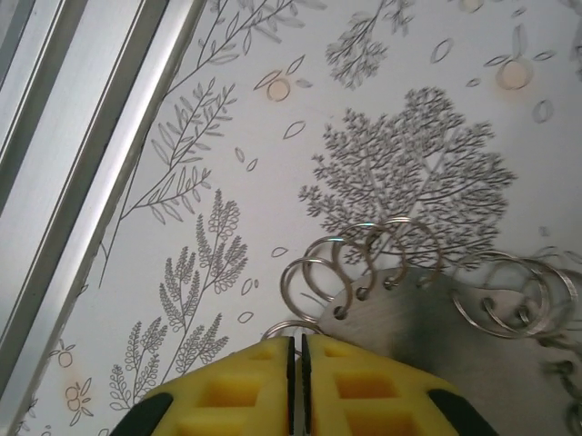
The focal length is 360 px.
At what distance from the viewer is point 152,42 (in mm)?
124

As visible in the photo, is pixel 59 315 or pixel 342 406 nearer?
pixel 342 406

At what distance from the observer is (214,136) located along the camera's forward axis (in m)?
0.12

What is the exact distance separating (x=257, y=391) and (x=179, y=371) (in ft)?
0.22

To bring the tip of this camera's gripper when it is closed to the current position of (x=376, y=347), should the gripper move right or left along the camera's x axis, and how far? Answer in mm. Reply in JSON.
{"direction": "right", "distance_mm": 25}

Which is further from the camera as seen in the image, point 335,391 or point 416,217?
point 416,217

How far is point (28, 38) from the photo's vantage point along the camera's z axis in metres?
0.13

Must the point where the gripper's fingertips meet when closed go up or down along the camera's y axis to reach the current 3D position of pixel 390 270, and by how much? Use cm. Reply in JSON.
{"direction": "up", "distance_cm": 1.9}

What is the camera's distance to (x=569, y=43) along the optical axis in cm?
10.3

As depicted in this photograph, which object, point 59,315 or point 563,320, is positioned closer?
point 563,320

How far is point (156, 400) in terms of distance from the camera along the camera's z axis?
0.205 feet

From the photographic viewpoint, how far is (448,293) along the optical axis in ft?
0.36

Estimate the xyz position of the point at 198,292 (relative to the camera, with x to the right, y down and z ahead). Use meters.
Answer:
(-0.033, 0.025, 0.121)

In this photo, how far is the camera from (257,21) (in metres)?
0.12

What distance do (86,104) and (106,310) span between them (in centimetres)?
7.5

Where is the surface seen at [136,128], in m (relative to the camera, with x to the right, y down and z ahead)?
(-0.055, -0.032, 0.125)

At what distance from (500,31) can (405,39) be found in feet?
0.09

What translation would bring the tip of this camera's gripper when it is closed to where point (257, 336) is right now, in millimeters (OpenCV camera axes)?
(-13, 4, 25)

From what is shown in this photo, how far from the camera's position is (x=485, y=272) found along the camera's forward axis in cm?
10.8

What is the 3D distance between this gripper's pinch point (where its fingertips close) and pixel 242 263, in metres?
0.04

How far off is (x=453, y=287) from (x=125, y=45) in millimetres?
139

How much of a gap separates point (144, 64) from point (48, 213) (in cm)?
6.5

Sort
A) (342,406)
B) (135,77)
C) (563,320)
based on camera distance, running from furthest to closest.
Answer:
(135,77), (563,320), (342,406)

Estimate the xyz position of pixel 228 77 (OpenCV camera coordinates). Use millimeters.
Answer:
(-22, -47, 119)

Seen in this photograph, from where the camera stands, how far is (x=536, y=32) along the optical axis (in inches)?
4.12

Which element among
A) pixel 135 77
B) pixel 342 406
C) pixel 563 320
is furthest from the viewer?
pixel 135 77

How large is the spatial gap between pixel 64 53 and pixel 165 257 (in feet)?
0.28
